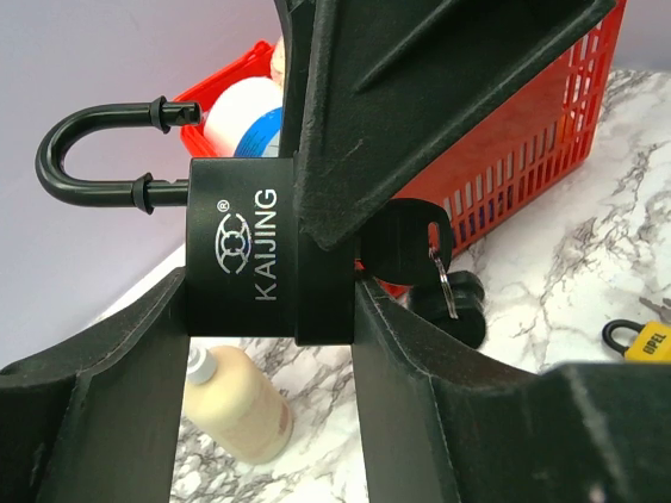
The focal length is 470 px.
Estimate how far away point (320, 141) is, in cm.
10.7
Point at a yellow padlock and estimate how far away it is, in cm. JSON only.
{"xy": [651, 347], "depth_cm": 39.2}
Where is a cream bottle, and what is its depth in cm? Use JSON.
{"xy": [233, 402], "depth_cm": 40.8}
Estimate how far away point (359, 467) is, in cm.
43.8
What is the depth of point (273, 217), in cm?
13.2
